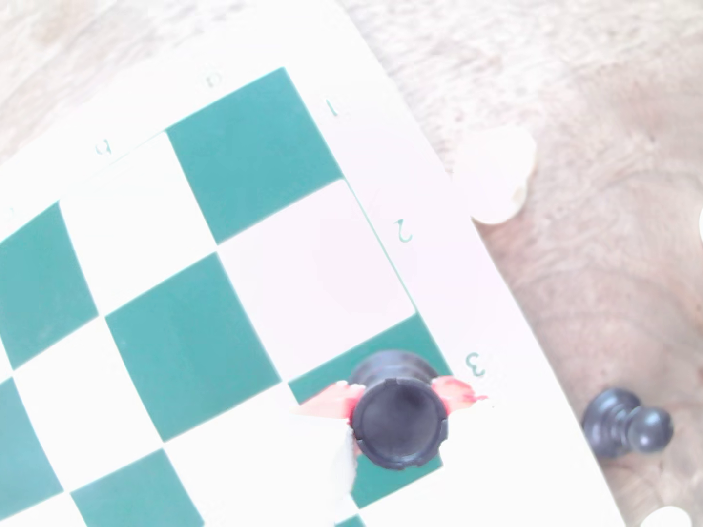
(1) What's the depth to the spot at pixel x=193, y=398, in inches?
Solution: 5.7
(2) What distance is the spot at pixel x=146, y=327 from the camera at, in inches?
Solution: 5.8
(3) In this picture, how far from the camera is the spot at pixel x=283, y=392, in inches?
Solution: 5.7
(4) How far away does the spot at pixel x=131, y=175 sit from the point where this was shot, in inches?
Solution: 6.0
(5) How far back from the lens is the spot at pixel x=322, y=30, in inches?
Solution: 6.2
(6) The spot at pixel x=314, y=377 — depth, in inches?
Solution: 5.7
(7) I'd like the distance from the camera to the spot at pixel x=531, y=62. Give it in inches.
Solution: 6.1
